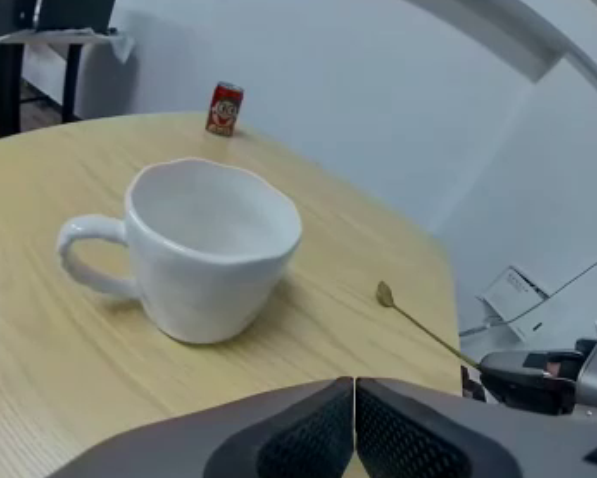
With the white cup at pixel x=209, y=244 as zero, what's the depth of the spot at pixel x=356, y=204? [millimeters] 258
Looking at this photo, what's the depth of the spot at pixel x=532, y=66? [millimeters] 617
is the red can at pixel x=225, y=109 nearer to camera compared to the thin gold spoon at pixel x=423, y=323
True or false? False
So how far away from us is the spot at pixel x=209, y=261 in this picture? [millimeters] 119
